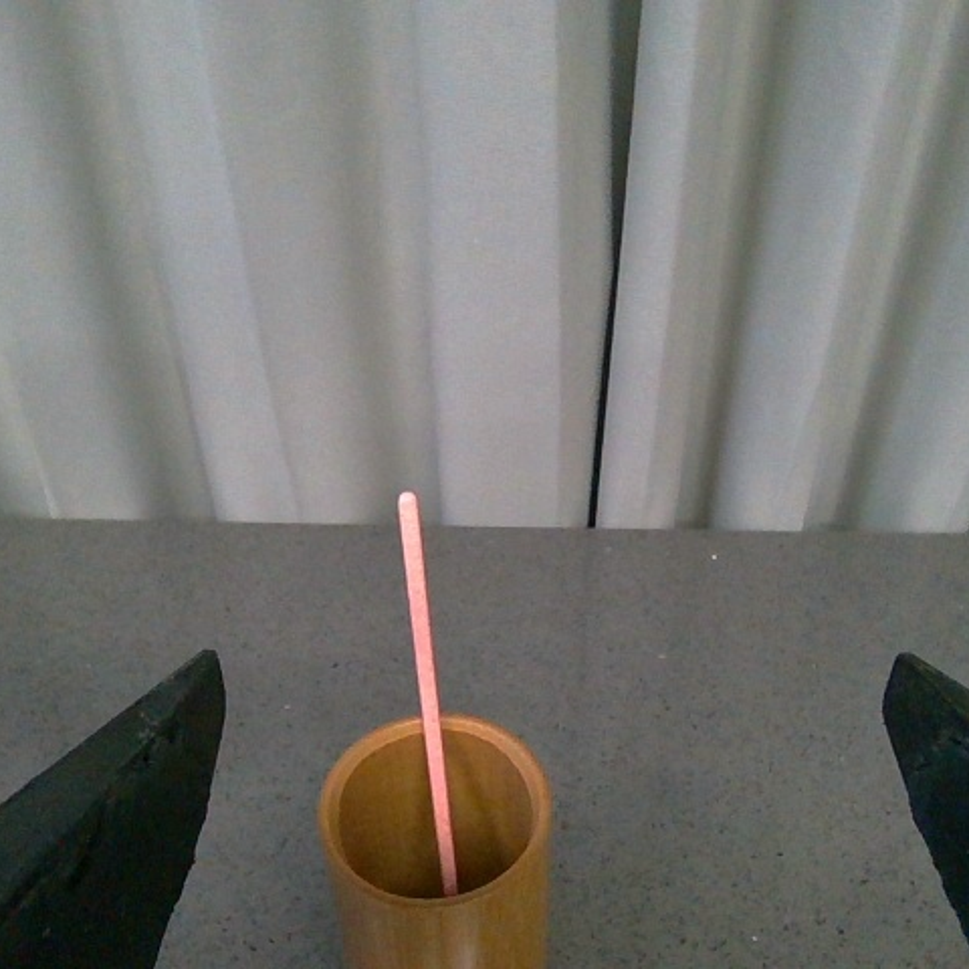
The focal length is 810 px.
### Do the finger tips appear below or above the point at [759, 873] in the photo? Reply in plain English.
In the photo, the finger tips are above the point at [759, 873].

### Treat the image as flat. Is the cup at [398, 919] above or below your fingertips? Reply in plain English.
The cup at [398, 919] appears below the fingertips in the image.

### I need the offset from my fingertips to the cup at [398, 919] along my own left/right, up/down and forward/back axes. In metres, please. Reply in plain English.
Move 0.031 m left, 0.170 m down and 0.073 m forward.

